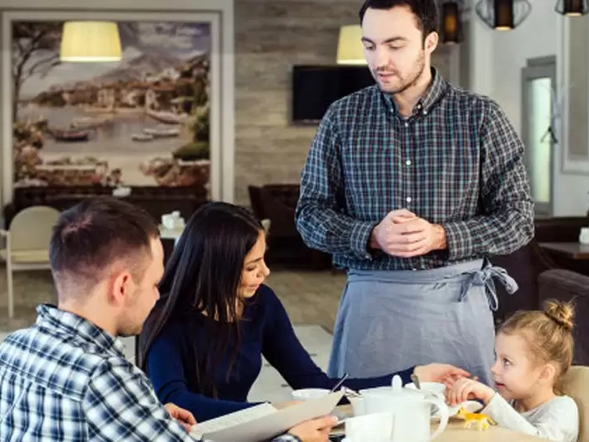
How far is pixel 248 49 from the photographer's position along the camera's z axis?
52.3ft

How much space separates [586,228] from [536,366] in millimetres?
7499

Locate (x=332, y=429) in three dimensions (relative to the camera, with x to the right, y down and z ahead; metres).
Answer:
(0.08, 0.43, 2.80)

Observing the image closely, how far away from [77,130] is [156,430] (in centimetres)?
1379

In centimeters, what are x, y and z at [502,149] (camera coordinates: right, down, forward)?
(51, -17, 330)

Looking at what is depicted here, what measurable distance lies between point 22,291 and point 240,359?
10344 millimetres

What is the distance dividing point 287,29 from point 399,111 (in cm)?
1279

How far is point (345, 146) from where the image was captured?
3.39 m

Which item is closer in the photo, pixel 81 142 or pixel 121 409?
pixel 121 409

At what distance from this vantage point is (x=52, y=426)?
211 cm

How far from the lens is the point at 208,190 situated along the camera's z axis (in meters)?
16.0

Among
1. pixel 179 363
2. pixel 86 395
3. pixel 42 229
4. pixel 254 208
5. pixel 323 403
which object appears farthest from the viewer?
pixel 254 208

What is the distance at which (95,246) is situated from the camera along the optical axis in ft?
7.04

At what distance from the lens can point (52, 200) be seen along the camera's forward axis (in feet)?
48.9

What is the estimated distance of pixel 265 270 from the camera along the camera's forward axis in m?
3.15

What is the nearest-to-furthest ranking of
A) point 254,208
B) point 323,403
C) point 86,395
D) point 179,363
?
point 86,395
point 323,403
point 179,363
point 254,208

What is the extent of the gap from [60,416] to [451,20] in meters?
10.8

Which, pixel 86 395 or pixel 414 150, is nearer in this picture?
pixel 86 395

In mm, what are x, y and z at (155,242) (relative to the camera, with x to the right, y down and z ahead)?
(-229, 36, 2211)

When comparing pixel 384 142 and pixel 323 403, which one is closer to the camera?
pixel 323 403

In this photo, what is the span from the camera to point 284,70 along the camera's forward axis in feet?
52.5

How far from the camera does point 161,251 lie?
2.26 m

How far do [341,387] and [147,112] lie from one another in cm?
1289
